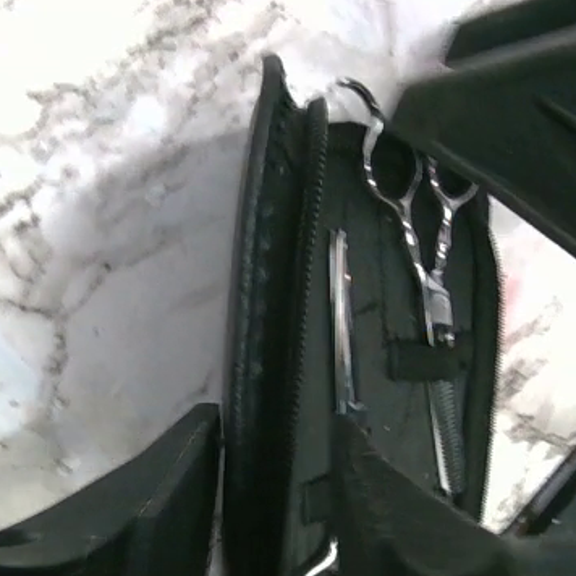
Query: Find the left/right offset of the scissors at 342,353 relative to the tips of the gripper. Answer in cm. Count left as positive.
Result: -2.2
Query: From the tips of the fingers, how far forward along the approach axis is the scissors at 342,353 in cm?
Result: 6.1
